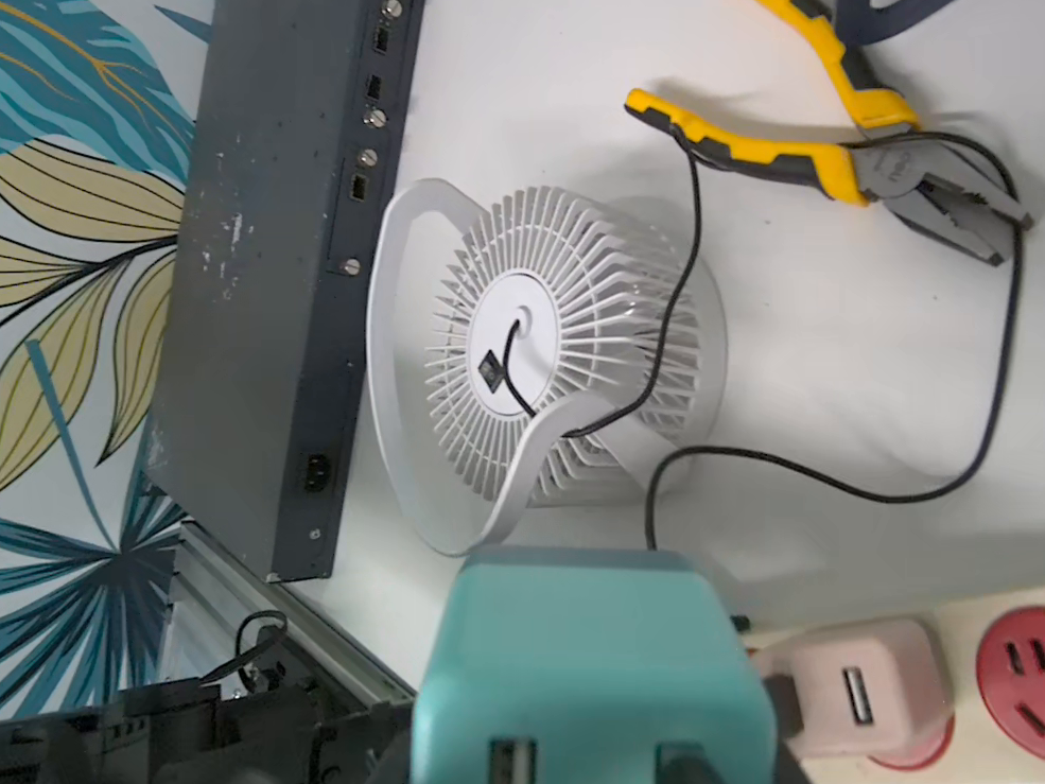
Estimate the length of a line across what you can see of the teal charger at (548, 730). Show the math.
True size ≈ 3.8 cm
Edges: (413, 726), (776, 737)
Size in pixels = sqrt((776 - 413)^2 + (737 - 726)^2) = 363 px
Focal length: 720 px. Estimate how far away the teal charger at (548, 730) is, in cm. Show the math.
Depth = focal length * true size / size in pixels = 720 * 3.8 / 363 = 7.5 cm
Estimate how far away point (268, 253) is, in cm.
51.8
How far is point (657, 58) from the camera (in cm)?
34.1
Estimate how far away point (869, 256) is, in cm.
26.2
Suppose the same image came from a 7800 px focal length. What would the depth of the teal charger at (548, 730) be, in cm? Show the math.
Depth = focal length * true size / size in pixels = 7800 * 3.8 / 363 = 81.7 cm
